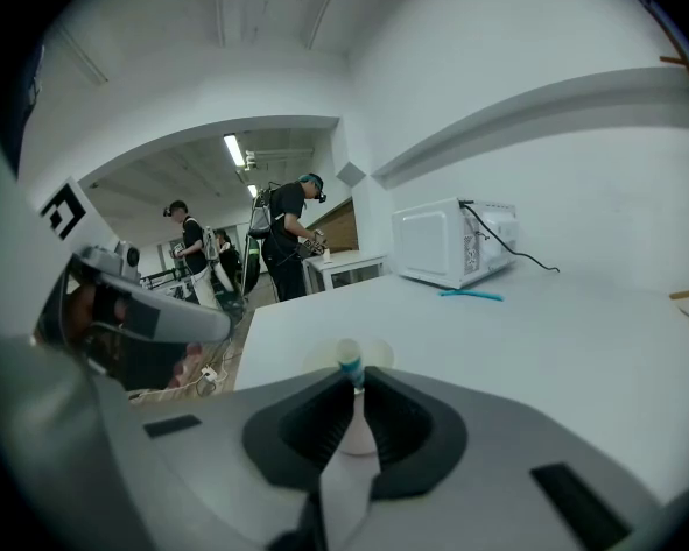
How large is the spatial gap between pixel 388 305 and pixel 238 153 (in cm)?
368.8

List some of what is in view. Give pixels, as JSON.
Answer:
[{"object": "straw", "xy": [349, 361]}]

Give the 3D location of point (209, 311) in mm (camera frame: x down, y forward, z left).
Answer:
(26, 114, 102)

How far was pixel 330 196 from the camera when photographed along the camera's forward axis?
8.919ft

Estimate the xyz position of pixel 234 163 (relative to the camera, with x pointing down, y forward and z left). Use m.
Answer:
(-2.192, 2.851, 2.165)

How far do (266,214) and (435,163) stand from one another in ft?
3.993

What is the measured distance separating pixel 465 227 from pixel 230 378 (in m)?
1.814

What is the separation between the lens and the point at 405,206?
1.354 meters

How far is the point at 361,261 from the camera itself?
133.2cm

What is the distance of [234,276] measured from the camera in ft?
8.317

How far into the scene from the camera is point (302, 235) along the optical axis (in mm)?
1298

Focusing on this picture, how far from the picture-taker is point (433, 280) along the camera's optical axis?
491 mm

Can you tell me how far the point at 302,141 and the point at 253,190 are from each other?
6.952 feet

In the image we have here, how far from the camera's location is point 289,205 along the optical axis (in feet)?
3.981

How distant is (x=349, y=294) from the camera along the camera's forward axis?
0.577 m

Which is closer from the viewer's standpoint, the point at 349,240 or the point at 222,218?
the point at 349,240

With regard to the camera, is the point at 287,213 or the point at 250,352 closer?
the point at 250,352

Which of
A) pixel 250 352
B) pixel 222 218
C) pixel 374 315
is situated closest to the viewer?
pixel 250 352
